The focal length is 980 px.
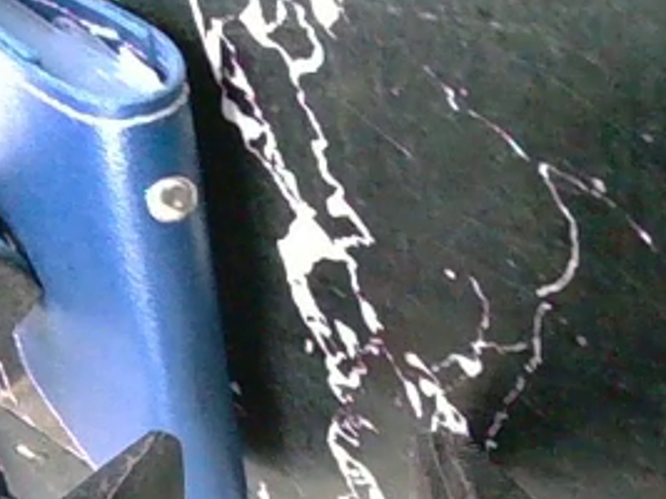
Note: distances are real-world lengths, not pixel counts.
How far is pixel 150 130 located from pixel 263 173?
0.022 meters

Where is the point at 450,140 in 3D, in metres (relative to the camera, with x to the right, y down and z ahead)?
(0.014, -0.013, 0.117)

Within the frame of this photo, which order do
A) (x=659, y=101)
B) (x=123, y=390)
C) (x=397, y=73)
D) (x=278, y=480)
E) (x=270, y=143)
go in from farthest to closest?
(x=278, y=480) > (x=123, y=390) > (x=270, y=143) > (x=397, y=73) > (x=659, y=101)

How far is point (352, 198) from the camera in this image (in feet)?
0.445

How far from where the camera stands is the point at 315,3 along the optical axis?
0.401ft

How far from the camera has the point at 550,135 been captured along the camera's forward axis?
10.7cm

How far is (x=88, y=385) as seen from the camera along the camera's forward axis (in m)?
0.182

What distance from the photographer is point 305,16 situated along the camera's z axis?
0.125 m

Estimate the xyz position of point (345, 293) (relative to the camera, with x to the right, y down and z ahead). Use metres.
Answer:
(0.002, 0.007, 0.148)

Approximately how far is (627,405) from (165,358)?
6.9 cm

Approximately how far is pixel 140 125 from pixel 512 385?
0.060m

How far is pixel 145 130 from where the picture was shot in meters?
0.130

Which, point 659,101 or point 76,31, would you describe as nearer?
point 659,101

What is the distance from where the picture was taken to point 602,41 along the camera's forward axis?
9.7cm

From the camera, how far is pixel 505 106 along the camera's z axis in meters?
0.109

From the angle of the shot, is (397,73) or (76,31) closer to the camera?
(397,73)

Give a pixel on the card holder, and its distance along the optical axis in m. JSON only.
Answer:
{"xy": [111, 228], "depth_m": 0.139}

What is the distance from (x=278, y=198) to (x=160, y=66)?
1.01 inches
